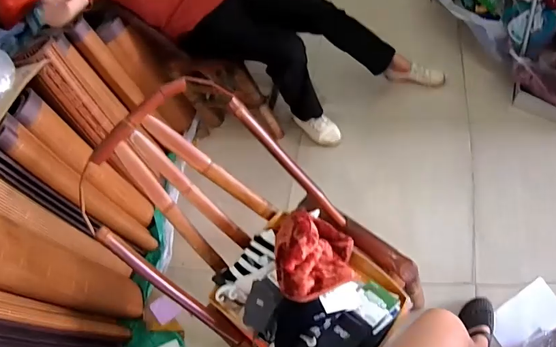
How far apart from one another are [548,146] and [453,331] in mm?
895

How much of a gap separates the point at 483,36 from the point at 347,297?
1124 millimetres

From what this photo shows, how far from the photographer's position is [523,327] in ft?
2.919

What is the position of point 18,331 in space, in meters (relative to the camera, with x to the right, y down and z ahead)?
(-0.689, 0.385, 0.878)

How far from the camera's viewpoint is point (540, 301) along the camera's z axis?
36.50 inches

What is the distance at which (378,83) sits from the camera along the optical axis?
5.016 ft

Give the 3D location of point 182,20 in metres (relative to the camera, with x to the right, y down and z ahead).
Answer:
(-0.319, -0.494, 1.271)

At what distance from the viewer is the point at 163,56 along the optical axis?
134.0 centimetres

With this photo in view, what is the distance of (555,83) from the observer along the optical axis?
114.6cm

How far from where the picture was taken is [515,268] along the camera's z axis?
3.339 ft

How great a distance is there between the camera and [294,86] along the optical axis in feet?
4.077

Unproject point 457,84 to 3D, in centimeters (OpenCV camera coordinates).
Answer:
(64.1, -33.6, 140.0)

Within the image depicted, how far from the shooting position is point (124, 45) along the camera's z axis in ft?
4.284

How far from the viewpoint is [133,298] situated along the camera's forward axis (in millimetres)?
1244
